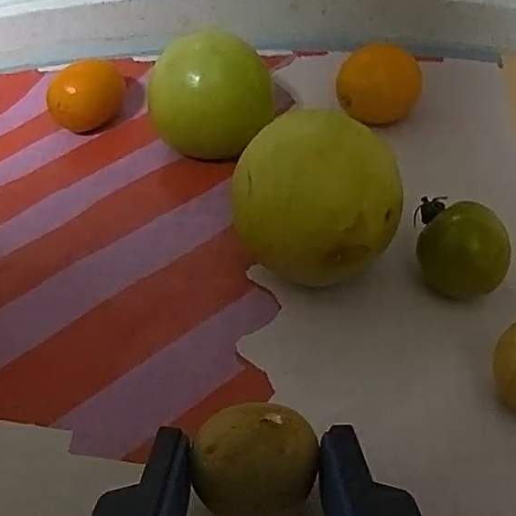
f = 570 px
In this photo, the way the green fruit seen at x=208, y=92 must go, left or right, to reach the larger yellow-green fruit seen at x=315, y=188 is right.
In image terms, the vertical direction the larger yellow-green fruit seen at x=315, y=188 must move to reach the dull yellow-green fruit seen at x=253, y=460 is down.
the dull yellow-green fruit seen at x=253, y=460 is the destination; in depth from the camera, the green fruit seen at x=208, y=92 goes closer
